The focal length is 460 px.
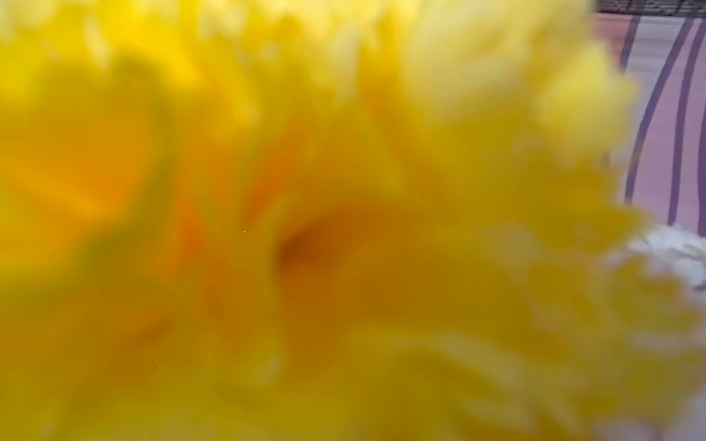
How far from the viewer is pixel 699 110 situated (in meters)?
0.331

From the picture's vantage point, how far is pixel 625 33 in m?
0.329

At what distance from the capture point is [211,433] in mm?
44

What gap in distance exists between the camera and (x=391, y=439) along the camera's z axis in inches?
1.90
